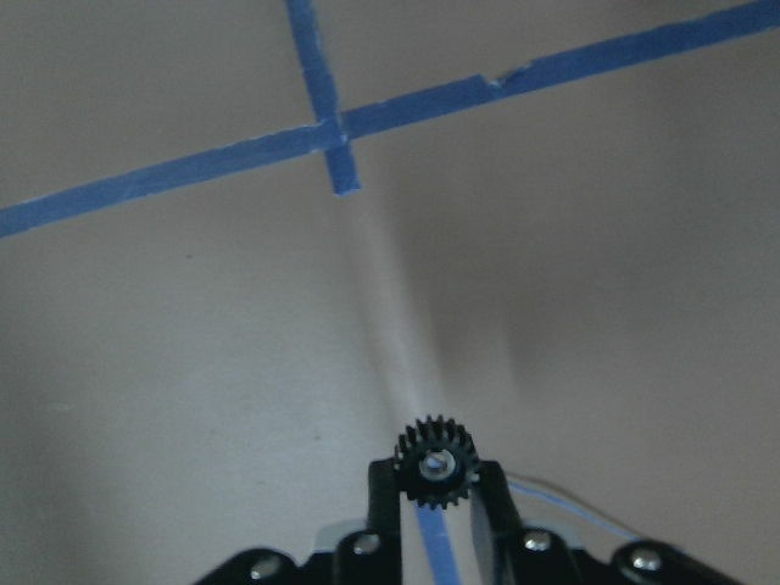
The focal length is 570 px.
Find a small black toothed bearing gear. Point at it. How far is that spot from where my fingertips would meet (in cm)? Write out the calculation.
Where the fingertips would meet: pixel (434, 496), depth ≈ 16.0 cm
Small black toothed bearing gear: pixel (436, 462), depth ≈ 14.9 cm
Ahead = object depth − fingertip depth = 14.9 − 16.0 = -1.1 cm
Right of the fingertips ≈ 0.0 cm
Down from the fingertips ≈ -1.3 cm
Straight-line distance = √(ahead² + right² + down²) = √((-1.1)² + 0.0² + (-1.3)²) = 1.7 cm
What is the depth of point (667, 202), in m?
0.19
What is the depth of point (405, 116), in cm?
19.5
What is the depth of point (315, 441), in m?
0.21
